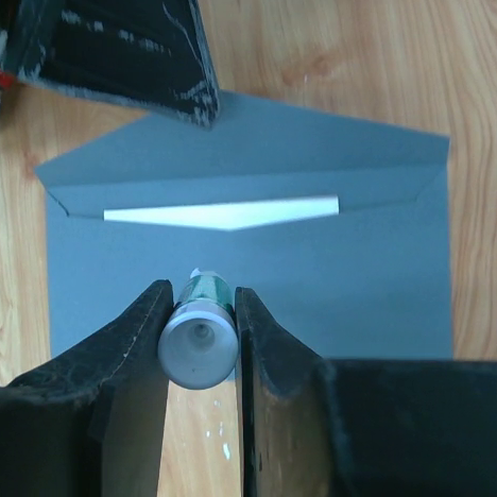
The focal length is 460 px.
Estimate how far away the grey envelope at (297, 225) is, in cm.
25.2
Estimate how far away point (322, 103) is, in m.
0.238
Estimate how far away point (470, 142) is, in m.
0.223
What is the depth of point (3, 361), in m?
0.277
